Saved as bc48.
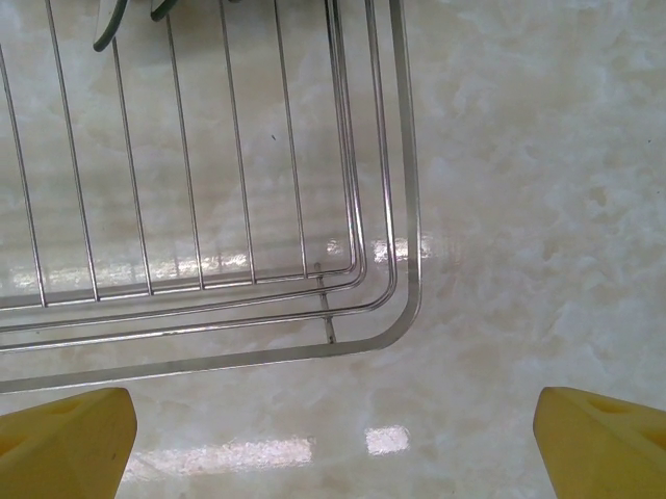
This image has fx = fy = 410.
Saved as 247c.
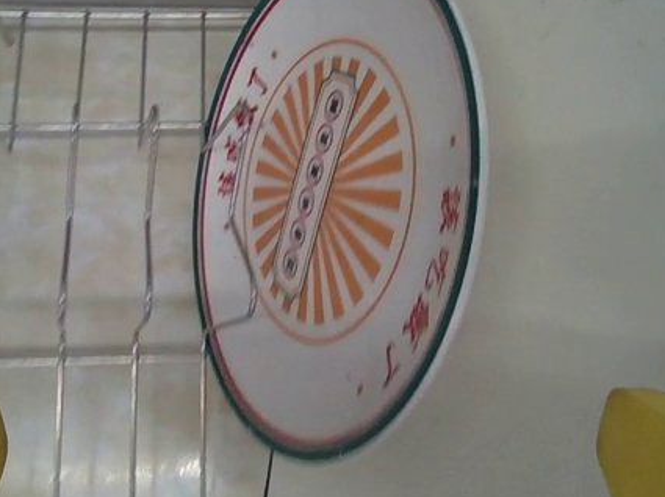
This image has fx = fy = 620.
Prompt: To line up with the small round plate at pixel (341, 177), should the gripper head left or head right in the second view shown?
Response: Right

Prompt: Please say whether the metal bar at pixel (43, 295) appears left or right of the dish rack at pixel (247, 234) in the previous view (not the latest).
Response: Left

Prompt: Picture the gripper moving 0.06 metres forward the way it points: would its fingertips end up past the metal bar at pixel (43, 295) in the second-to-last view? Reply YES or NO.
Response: NO

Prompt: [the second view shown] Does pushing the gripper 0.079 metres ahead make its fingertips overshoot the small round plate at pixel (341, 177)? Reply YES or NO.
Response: NO

